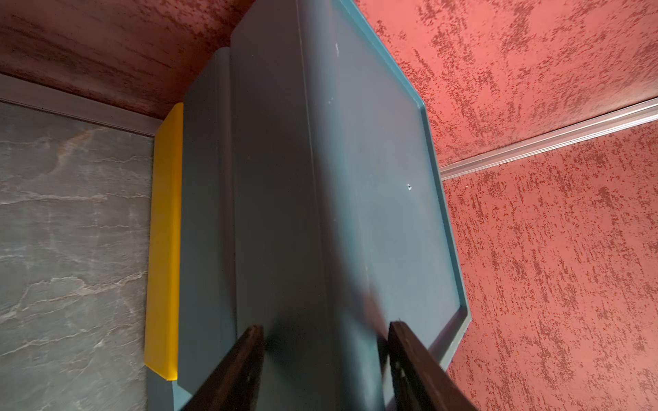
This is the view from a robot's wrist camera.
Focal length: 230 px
does the yellow strip at (161, 338) fall within 8 centimeters of gripper tips no
